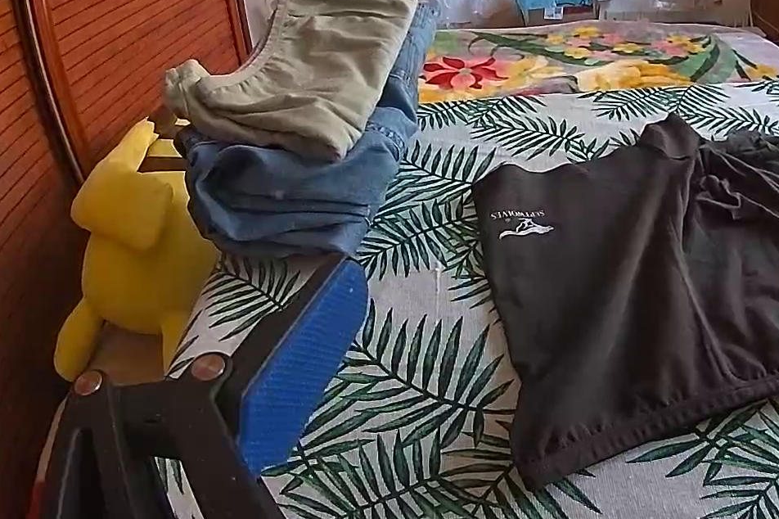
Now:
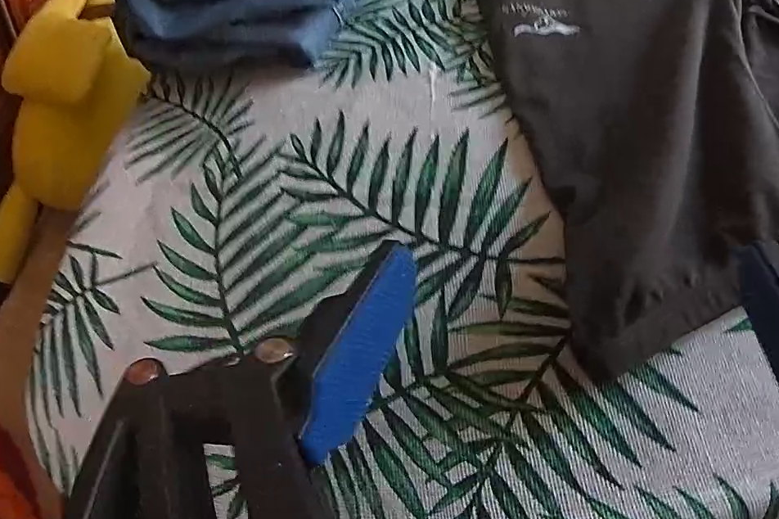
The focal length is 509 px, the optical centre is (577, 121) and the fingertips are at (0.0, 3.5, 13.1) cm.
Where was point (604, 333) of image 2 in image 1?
[530, 459]
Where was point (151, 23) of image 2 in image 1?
[225, 228]
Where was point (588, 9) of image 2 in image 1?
[563, 207]
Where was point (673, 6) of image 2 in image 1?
[634, 197]
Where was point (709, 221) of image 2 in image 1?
[626, 383]
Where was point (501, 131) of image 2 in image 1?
[485, 319]
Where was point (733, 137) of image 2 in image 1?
[655, 319]
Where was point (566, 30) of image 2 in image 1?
[542, 230]
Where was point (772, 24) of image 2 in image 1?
[715, 208]
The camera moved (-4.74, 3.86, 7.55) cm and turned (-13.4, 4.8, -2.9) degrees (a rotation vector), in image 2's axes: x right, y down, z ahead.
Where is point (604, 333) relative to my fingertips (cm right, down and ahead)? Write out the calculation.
Match in image 1: (530, 459)
Lens distortion: too large to triangulate
Depth by eye ≈ 12.8 cm
Right of the camera ≈ 0.7 cm
Down from the camera ≈ 5.7 cm
Offset = (right, down, depth) − fingertips = (0.7, 5.7, 12.8) − (0.0, 3.5, 13.1) = (0.7, 2.2, -0.3) cm
Between the fingers? no
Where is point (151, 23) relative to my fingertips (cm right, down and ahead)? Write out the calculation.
Match in image 1: (225, 228)
Lens distortion: too large to triangulate
Depth by eye ≈ 16.3 cm
Right of the camera ≈ -18.8 cm
Down from the camera ≈ -4.4 cm
Offset = (right, down, depth) − fingertips = (-18.8, -4.4, 16.3) − (0.0, 3.5, 13.1) = (-18.8, -7.9, 3.2) cm
Between the fingers? no
